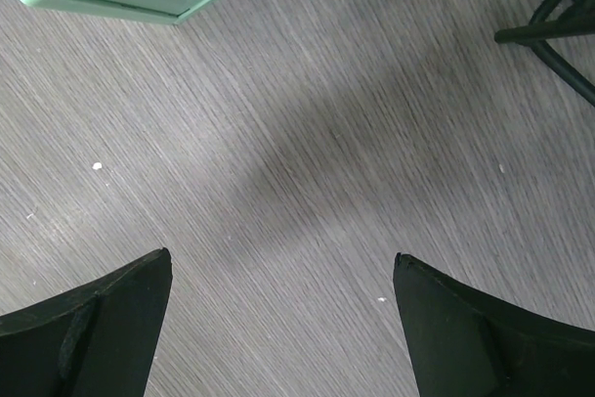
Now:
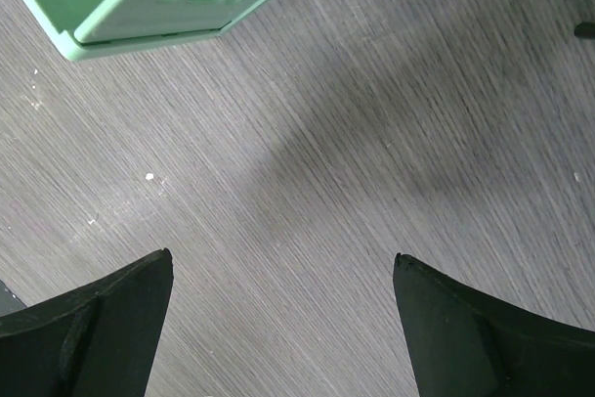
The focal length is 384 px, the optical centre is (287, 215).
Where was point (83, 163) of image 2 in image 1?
[24, 151]
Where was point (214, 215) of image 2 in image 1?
[164, 207]
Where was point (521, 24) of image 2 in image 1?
[451, 29]
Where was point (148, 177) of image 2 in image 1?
[95, 167]
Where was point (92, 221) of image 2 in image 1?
[30, 215]
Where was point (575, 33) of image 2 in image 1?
[495, 39]
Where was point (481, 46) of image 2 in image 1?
[418, 46]
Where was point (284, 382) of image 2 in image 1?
[232, 387]
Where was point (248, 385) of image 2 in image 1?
[194, 393]
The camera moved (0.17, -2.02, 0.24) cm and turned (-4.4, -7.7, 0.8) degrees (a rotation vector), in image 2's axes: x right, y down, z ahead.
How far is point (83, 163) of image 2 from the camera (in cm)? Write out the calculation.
Match in image 1: (24, 151)
Lens distortion: small
Without the rotation = (24, 151) rotated by (4.4, 7.7, -0.8) degrees = (90, 130)
Disparity in y = 130 - 163 = -33 px
Pixels from centre = 130 - 215 = -85 px
Depth = (focal length × move down - pixels from centre × move ahead) / disparity = (384 × (-2.02) - (-85) × 0.24) / (-33) = (-775.68 - (-20.4)) / (-33) = -755.28 / (-33) = 22.9 cm
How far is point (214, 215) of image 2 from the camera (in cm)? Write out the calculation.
Match in image 1: (164, 207)
Lens distortion: small
Without the rotation = (164, 207) rotated by (4.4, 7.7, -0.8) degrees = (218, 179)
Disparity in y = 179 - 215 = -36 px
Pixels from centre = 179 - 215 = -36 px
Depth = (focal length × move down - pixels from centre × move ahead) / disparity = (384 × (-2.02) - (-36) × 0.24) / (-36) = (-775.68 - (-8.64)) / (-36) = -767.04 / (-36) = 21.3 cm
